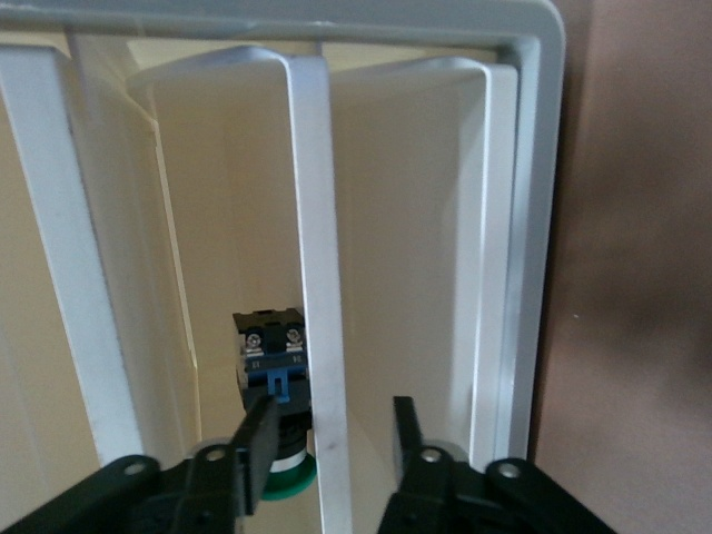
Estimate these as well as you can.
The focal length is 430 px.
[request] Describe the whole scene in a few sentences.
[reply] A gripper with two black fingers is reaching into a pale plastic container split into compartments by dividers. One compartment holds a small electrical part, and the other visible compartments look empty. A plain brownish surface lies outside the container.
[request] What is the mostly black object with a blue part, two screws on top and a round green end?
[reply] A push button switch
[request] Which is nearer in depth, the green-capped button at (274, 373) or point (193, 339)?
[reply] The green-capped button at (274, 373)
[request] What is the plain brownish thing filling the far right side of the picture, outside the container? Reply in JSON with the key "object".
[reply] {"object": "brown surface"}
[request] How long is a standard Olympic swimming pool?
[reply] 50 metres
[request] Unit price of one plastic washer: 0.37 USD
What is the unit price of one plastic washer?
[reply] 0.37 USD
